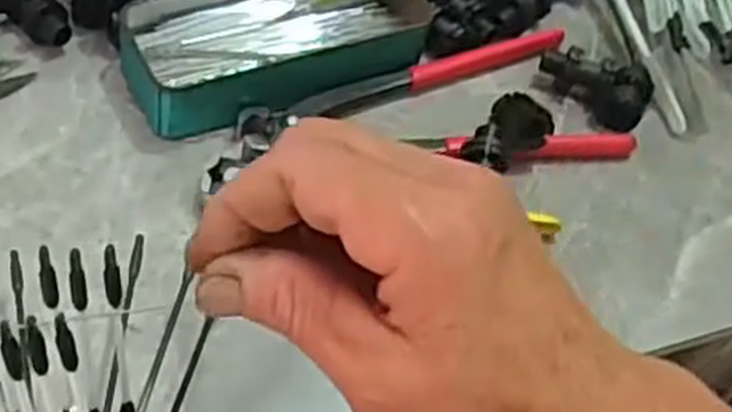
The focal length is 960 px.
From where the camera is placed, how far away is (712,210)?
500mm

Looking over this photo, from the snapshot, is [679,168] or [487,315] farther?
[679,168]

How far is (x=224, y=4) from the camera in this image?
0.494m

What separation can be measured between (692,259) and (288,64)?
217 mm

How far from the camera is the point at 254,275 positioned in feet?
0.803

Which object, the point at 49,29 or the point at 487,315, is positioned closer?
the point at 487,315

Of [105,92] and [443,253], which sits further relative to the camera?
[105,92]

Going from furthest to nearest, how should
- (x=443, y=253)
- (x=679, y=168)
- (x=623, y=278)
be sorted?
(x=679, y=168)
(x=623, y=278)
(x=443, y=253)

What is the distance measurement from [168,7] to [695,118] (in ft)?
0.950

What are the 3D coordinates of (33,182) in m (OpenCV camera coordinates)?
(-0.154, -0.011, 0.432)

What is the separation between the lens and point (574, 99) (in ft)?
1.750

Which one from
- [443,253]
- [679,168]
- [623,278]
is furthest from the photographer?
[679,168]

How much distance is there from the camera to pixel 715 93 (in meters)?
0.558

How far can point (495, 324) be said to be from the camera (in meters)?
0.225

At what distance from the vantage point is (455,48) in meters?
0.519

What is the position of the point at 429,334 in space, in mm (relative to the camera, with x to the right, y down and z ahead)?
(15, 30, 227)

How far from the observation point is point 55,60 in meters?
0.479

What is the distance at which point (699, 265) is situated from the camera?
47.6 centimetres

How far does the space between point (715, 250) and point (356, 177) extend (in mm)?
307

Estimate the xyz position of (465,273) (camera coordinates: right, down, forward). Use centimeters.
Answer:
(2.2, 1.5, 22.1)

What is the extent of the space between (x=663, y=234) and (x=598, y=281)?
0.049 m

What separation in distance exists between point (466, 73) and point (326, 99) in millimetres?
87
